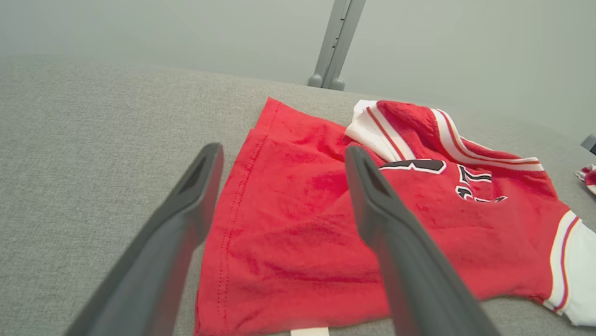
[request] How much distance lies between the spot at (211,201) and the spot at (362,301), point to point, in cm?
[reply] Roughly 17.9 centimeters
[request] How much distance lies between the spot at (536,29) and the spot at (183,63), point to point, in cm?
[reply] Roughly 99.9 centimeters
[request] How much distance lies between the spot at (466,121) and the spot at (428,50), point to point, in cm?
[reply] Roughly 43.2 centimeters
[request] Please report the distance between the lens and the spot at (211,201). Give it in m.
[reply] Roughly 0.086 meters
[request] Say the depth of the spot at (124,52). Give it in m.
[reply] Roughly 0.737 meters
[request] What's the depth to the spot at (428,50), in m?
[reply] Roughly 0.871 meters
